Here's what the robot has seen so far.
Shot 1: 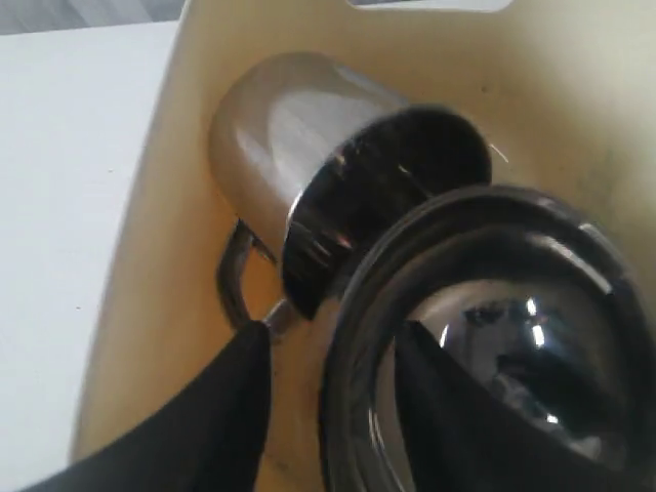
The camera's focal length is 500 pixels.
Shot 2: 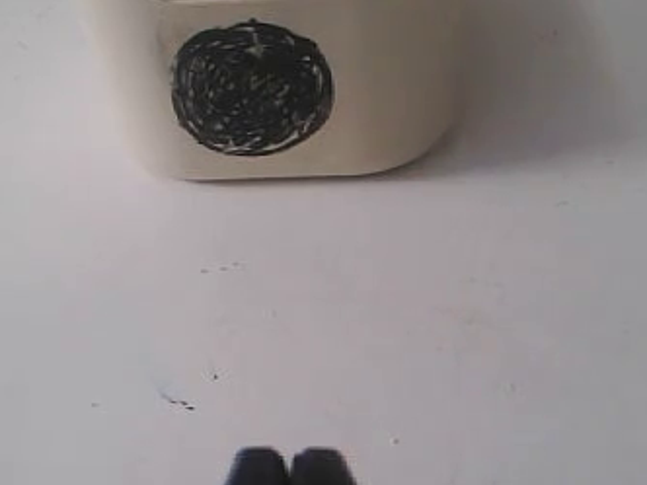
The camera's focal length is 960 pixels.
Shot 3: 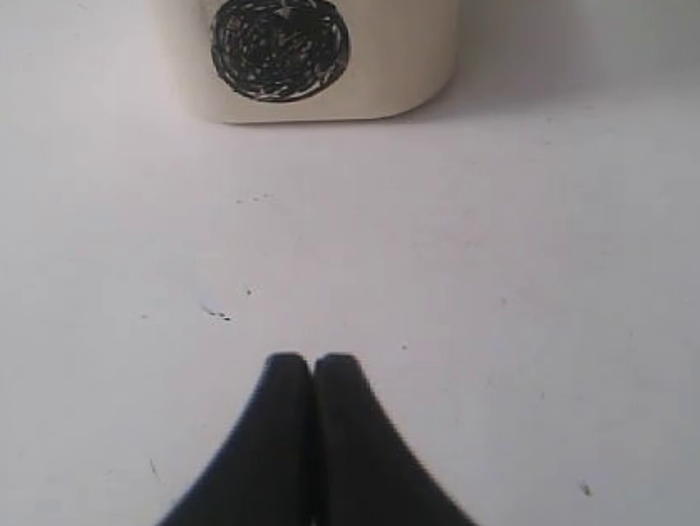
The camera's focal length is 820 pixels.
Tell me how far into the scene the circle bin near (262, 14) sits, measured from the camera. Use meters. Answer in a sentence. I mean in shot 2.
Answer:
I'd estimate 0.368 metres.
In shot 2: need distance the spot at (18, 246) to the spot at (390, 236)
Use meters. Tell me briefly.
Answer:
Just about 0.161 metres.
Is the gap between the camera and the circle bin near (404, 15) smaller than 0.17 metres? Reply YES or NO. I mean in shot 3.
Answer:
NO
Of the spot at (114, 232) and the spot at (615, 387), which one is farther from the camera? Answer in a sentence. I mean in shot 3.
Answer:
The spot at (114, 232) is farther.
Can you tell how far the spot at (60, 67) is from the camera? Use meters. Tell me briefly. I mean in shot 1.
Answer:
0.371 metres from the camera.
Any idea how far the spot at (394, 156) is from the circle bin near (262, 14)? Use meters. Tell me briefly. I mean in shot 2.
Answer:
Best guess: 0.090 metres.
